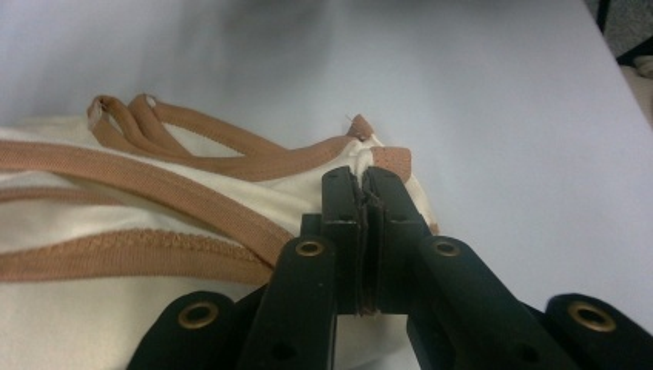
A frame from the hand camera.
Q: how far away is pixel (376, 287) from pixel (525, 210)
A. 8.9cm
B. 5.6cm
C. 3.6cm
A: A. 8.9cm
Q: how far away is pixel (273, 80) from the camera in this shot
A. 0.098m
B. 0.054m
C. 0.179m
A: C. 0.179m
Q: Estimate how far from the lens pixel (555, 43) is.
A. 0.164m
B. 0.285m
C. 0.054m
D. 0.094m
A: A. 0.164m
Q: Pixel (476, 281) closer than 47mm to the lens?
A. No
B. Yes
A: A. No
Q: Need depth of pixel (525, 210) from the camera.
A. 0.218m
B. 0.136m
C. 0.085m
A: B. 0.136m
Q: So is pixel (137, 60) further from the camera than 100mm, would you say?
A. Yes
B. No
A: A. Yes
